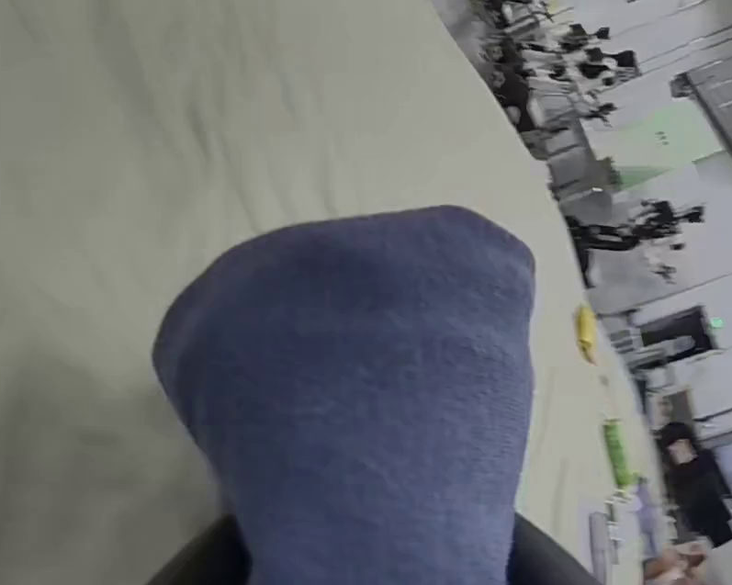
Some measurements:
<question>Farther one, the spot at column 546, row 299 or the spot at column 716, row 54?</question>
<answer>the spot at column 716, row 54</answer>
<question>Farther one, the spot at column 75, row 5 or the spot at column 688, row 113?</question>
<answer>the spot at column 688, row 113</answer>
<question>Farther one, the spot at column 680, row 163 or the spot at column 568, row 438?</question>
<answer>the spot at column 680, row 163</answer>
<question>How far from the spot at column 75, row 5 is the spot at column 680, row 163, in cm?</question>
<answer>roughly 612.3 cm</answer>
